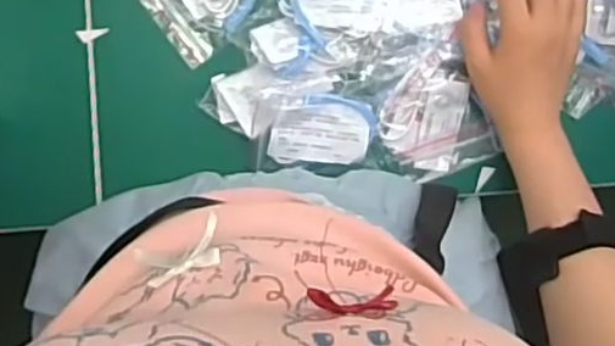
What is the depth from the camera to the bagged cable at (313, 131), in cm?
53.6
